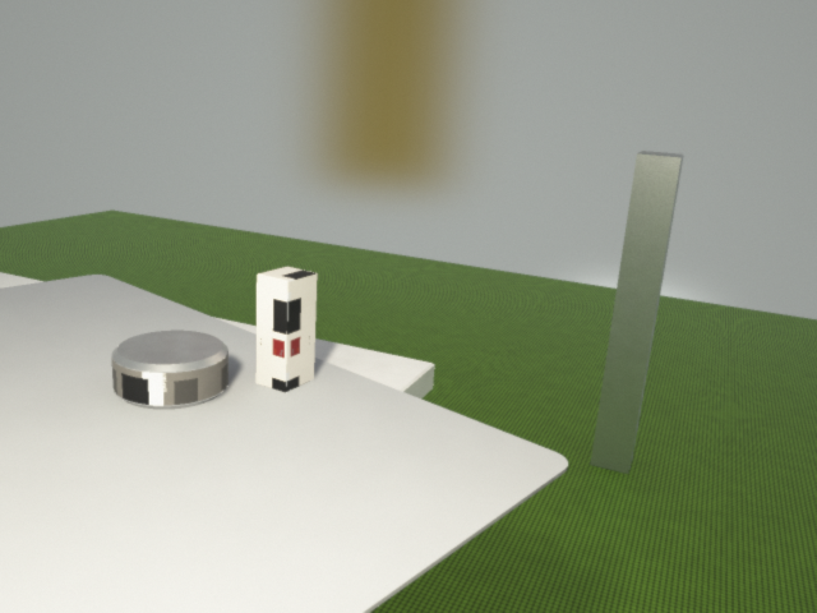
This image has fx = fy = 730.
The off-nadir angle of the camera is 74°.
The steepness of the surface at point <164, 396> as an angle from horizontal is 90°.
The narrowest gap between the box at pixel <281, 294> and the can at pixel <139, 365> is 2.2 cm.
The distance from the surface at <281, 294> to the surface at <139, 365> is 11.3 cm.
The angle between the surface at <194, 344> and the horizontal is 0°.
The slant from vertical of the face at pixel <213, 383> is 0°.
